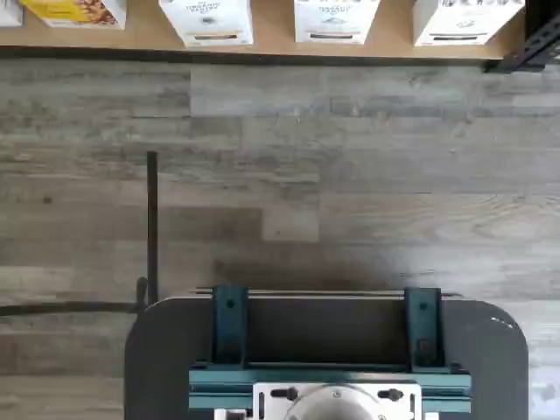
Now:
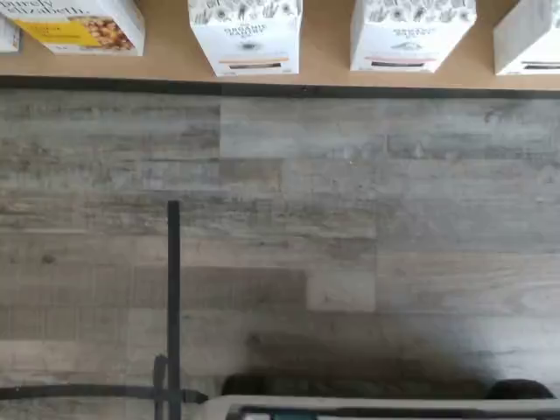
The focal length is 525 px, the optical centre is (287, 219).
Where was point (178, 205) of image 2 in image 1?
[155, 155]
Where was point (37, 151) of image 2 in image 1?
[37, 110]
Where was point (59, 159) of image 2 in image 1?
[56, 117]
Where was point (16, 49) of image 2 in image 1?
[20, 24]
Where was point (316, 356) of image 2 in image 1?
[270, 278]
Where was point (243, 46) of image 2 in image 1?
[203, 20]
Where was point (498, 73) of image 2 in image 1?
[415, 45]
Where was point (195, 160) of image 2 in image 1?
[170, 117]
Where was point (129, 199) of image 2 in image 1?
[115, 150]
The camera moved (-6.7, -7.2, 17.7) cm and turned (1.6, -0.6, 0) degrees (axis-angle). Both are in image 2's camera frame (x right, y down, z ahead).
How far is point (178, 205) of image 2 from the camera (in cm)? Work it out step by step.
Match in image 1: (155, 155)
Lens distortion: small
Without the rotation = (155, 155) rotated by (-1.6, 0.6, 0) degrees = (161, 170)
Shift in y = 170 - 205 = -35 px
Pixels from centre = 170 - 219 = -49 px
Depth = (focal length * move down - pixels from centre * move ahead) / shift = (525 * (-7.2) - (-49) * 17.7) / (-35) = (-3780 - (-867.3)) / (-35) = -2912.7 / (-35) = 83.2 cm
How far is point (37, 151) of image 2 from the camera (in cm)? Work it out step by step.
Match in image 1: (37, 110)
Lens distortion: small
Without the rotation = (37, 110) rotated by (-1.6, 0.6, 0) degrees = (45, 126)
Shift in y = 126 - 151 = -25 px
Pixels from centre = 126 - 219 = -93 px
Depth = (focal length * move down - pixels from centre * move ahead) / shift = (525 * (-7.2) - (-93) * 17.7) / (-25) = (-3780 - (-1646.1)) / (-25) = -2133.9 / (-25) = 85.4 cm
